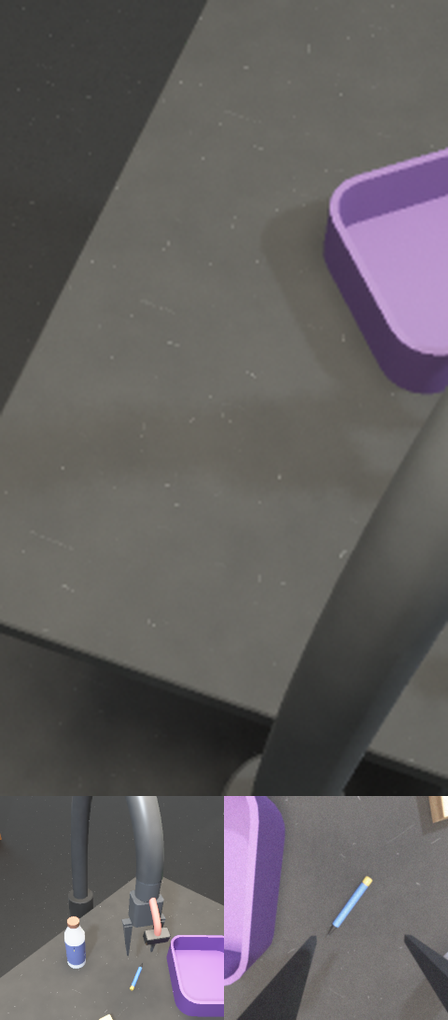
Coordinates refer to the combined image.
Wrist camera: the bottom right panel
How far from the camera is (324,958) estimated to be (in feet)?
0.787

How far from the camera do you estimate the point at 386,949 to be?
9.12 inches

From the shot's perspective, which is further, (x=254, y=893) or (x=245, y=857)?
(x=245, y=857)

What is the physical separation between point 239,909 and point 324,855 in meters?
0.132

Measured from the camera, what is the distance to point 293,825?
202mm

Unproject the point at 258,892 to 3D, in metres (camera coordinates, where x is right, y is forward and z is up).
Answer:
(-0.076, 0.167, 0.015)

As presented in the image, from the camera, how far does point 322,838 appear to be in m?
0.203

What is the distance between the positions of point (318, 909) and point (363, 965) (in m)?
0.103

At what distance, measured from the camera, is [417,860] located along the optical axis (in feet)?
0.664

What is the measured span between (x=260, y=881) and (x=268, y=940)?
88mm

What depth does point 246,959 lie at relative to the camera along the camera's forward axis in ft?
0.571

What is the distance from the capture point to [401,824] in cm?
19.5

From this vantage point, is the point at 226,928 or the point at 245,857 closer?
the point at 245,857

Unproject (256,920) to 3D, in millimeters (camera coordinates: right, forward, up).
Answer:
(-81, 177, -13)

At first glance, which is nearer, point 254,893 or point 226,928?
point 254,893

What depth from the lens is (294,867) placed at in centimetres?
21.3

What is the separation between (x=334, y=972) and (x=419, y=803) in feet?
0.788
